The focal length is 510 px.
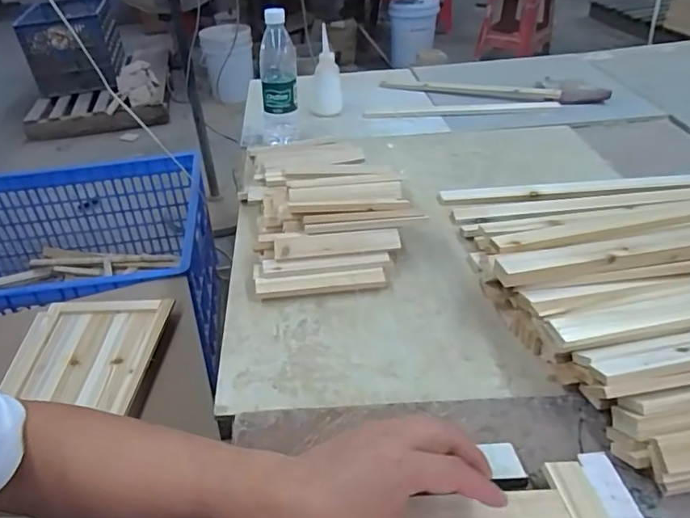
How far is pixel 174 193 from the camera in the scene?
162.9 centimetres

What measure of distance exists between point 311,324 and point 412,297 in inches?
5.01

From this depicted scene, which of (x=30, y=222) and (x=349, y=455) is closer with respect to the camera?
(x=349, y=455)

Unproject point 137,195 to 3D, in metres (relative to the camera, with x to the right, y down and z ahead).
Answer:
(-0.677, -0.209, 1.617)

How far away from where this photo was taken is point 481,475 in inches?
14.38

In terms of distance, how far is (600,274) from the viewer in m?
0.555

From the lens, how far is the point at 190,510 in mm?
349

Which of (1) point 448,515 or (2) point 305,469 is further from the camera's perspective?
(1) point 448,515

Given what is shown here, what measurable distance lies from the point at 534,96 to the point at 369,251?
0.659 metres

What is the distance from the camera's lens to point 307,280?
61.7 centimetres

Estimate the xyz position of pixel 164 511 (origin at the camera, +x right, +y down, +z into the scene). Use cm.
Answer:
(-12.9, 17.9, 35.1)

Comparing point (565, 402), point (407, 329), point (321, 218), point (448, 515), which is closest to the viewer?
point (448, 515)

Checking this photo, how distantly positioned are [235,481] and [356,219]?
0.380 meters

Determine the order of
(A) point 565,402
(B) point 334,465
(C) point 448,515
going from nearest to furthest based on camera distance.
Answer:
1. (B) point 334,465
2. (C) point 448,515
3. (A) point 565,402

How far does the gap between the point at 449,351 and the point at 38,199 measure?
1.526m

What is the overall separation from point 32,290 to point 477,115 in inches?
40.40

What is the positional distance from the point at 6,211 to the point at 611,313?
172.3 centimetres

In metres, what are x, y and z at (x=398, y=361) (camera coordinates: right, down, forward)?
(0.055, 0.109, 0.549)

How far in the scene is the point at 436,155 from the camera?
3.039 ft

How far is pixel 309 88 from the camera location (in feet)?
3.455

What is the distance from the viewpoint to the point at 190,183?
1.608 meters

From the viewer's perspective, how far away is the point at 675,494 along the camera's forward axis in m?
0.429

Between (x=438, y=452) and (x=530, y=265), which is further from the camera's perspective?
(x=530, y=265)
